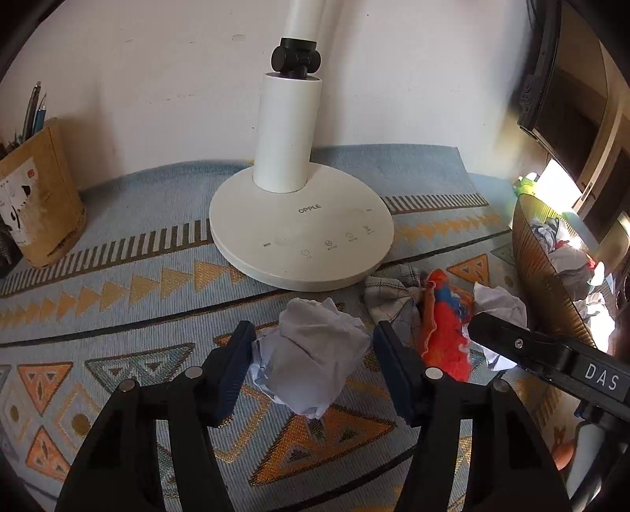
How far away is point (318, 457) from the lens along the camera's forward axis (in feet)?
0.316

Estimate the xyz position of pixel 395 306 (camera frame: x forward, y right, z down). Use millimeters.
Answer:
(152, 55, 29)

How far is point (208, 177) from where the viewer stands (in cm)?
22.7

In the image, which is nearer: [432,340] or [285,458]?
[285,458]

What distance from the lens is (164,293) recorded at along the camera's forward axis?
0.467ft

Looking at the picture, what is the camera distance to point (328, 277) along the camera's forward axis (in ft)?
0.507

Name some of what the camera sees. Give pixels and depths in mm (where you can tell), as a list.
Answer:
- grey checked cloth (388, 292): 156 mm
- brown pen holder (36, 213)
- crumpled white paper ball (311, 355): 93 mm
- red-orange toy (445, 339): 124 mm
- bowl (543, 276)

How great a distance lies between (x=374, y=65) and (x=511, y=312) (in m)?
0.277

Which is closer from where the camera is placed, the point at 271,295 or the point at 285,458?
the point at 285,458

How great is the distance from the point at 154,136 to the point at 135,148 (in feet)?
0.082

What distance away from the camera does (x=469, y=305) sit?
14.1cm

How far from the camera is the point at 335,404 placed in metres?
0.118

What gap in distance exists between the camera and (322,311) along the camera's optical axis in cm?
10.5

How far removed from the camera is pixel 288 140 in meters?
0.168

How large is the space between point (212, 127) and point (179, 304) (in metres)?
0.177

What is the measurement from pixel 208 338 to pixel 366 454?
0.114 metres

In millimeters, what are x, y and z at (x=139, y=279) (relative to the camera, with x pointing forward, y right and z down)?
(144, -126, 12)

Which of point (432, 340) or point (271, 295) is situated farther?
point (271, 295)
